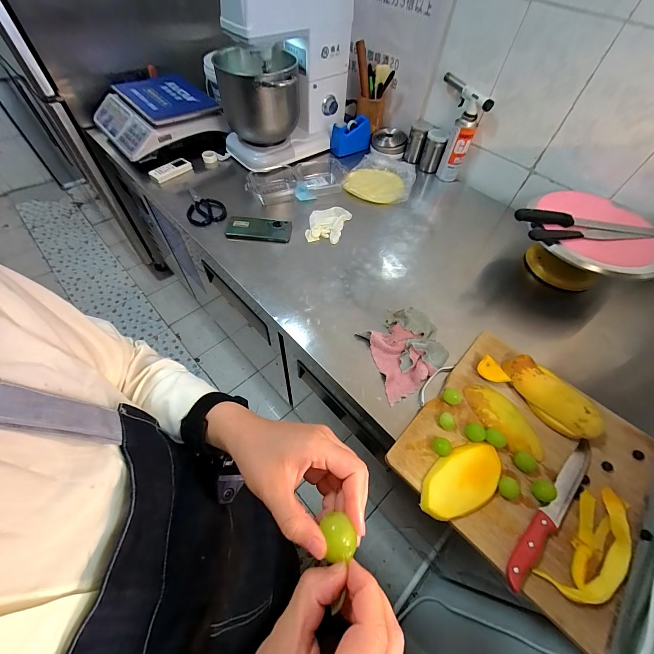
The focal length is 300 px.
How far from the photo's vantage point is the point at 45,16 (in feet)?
2.66

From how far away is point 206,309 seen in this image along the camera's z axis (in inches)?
59.20

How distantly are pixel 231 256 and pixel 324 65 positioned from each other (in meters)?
0.65

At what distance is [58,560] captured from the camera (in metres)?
0.16

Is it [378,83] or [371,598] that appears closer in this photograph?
[371,598]

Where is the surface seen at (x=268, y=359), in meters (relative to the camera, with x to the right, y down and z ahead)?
(-0.277, 0.153, 1.421)

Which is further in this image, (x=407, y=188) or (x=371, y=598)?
(x=407, y=188)

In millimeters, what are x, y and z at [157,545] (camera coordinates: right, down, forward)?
(-118, 152, 208)

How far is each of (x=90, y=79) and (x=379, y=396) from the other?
1.30 meters

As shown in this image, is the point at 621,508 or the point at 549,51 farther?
the point at 549,51

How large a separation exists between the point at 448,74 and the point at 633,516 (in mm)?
1053

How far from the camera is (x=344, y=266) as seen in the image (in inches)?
28.83

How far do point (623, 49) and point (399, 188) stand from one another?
499 millimetres

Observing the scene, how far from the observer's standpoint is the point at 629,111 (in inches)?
25.17

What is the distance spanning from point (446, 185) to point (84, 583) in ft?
3.73

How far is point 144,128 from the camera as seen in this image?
34.18 inches

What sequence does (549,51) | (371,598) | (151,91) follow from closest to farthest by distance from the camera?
(371,598) < (549,51) < (151,91)

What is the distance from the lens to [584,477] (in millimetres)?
480

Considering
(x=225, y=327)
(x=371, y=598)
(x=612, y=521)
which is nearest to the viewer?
(x=371, y=598)

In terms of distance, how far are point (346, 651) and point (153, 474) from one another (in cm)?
16.5

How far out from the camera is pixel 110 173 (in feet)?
3.54

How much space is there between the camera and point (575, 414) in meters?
0.50

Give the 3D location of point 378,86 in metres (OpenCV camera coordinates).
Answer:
(0.166, -0.768, 0.954)
